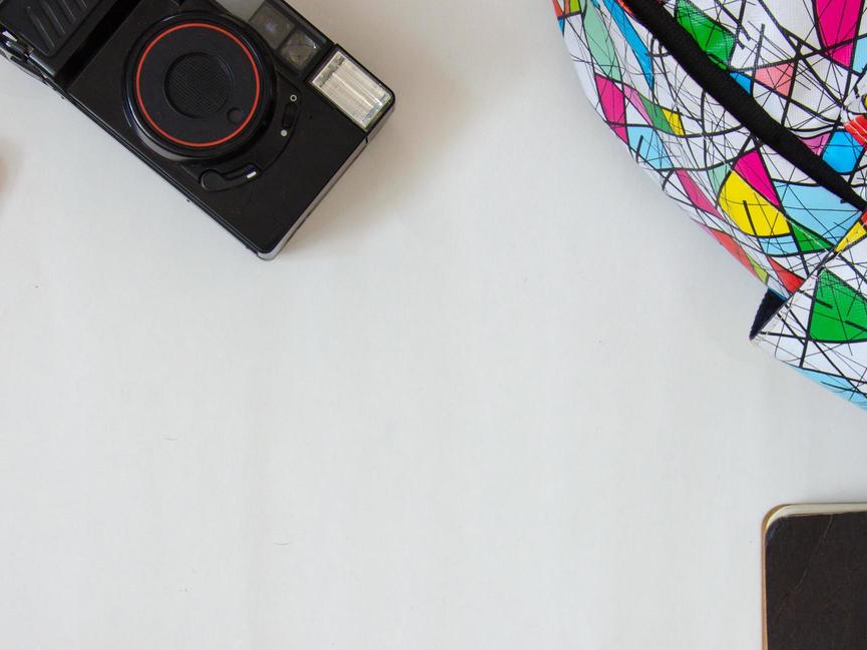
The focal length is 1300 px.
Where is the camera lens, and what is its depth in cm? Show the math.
Position in the image: (197, 87)
Edges: (134, 57), (266, 118)
Span in pixels = √((266 - 134)² + (118 - 57)²) = 145 px
Physical span ≈ 5.3 cm
Distance = focal length × physical span / span in pixels = 1300 × 5.3 / 145 = 47.5 cm
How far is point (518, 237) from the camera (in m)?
0.527
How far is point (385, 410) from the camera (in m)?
0.523
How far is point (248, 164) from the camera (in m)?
0.486
